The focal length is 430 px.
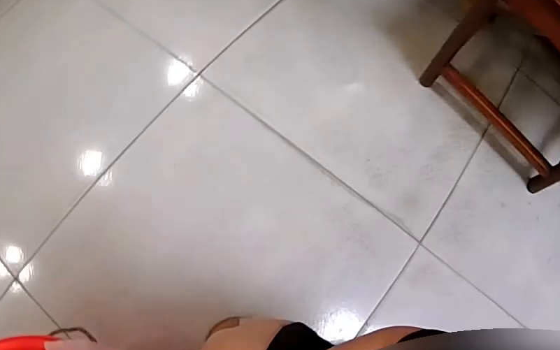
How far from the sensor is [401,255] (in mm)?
817

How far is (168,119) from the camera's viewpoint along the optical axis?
0.866 m

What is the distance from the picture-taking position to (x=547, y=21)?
1.922 ft

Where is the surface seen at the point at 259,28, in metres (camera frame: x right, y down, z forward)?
(-0.048, -0.342, 0.964)

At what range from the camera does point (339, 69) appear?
3.151ft

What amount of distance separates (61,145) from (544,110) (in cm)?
113.4

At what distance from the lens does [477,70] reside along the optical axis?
0.973 metres

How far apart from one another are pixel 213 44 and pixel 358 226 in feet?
1.677

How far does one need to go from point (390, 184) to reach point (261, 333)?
1.833 feet

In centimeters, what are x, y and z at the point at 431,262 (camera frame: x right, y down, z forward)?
(30.3, 17.5, 81.3)

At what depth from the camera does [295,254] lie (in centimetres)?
80.5

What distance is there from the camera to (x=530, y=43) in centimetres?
100.4

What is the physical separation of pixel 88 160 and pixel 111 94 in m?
0.151

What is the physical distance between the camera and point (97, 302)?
29.54 inches

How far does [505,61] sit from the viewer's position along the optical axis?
98.3 cm

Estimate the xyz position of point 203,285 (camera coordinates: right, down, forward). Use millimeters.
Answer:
(-146, 211, 792)
